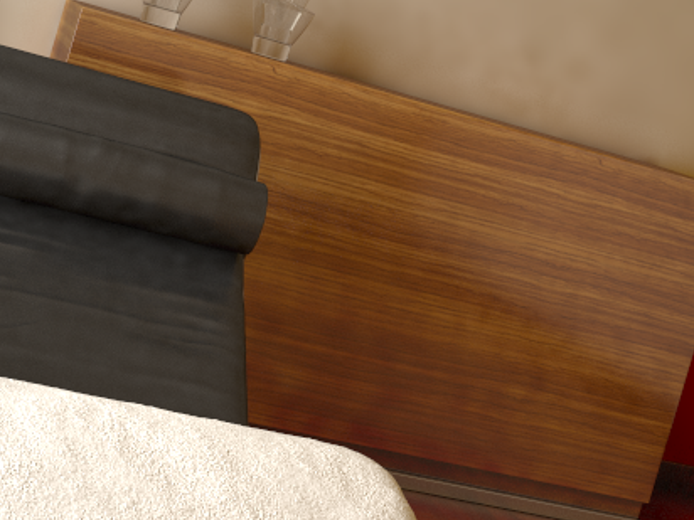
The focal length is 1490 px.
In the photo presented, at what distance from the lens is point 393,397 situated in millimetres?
3545

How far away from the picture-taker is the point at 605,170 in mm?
3566

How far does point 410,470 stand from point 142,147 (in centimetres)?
131

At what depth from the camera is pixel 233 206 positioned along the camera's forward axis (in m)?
2.56

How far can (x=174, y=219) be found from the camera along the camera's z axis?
8.34 feet

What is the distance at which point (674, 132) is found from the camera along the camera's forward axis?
408 centimetres

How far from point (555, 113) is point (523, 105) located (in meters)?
0.10

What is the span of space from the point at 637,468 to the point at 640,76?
105 centimetres

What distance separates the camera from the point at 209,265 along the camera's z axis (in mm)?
2614

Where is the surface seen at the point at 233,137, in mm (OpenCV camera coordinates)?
(-208, -226, 2727)

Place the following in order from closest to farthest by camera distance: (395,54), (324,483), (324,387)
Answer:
(324,483) → (324,387) → (395,54)

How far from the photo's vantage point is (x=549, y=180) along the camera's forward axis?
353 centimetres

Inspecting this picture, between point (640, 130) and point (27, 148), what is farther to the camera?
point (640, 130)

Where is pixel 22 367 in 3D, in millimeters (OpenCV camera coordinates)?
(-486, 158, 2286)

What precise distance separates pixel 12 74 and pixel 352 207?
1.03 metres

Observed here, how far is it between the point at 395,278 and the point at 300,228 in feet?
0.85

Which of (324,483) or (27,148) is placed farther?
(27,148)

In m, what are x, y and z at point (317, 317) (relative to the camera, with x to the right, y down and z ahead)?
(-0.07, 0.13, 3.45)

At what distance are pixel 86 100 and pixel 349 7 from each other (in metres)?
1.27

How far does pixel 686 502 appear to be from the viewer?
429 cm

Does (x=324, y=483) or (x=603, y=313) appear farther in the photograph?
(x=603, y=313)

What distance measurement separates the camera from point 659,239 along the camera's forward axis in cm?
364

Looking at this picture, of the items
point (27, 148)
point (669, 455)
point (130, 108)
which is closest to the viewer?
point (27, 148)
